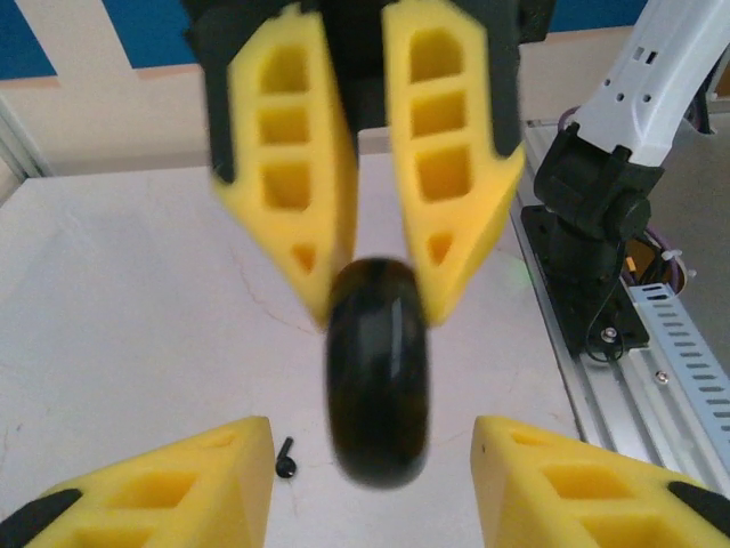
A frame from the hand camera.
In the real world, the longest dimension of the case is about 0.045m.
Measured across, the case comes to 0.018m.
